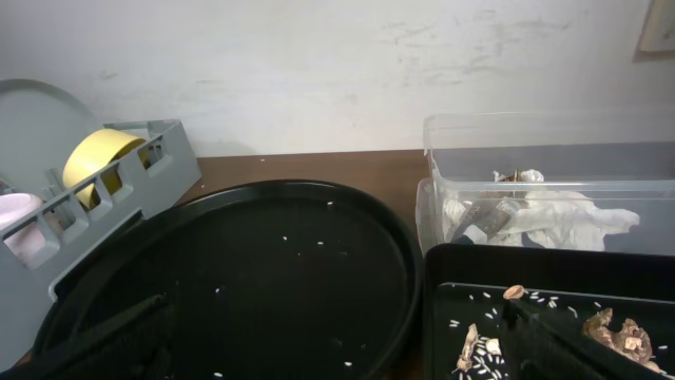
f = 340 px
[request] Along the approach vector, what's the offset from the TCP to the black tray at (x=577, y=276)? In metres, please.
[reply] I'd say 0.164 m.
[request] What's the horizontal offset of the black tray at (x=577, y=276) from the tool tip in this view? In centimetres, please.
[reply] About 20.8 cm right.
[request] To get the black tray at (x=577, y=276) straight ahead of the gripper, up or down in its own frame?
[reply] Move down.
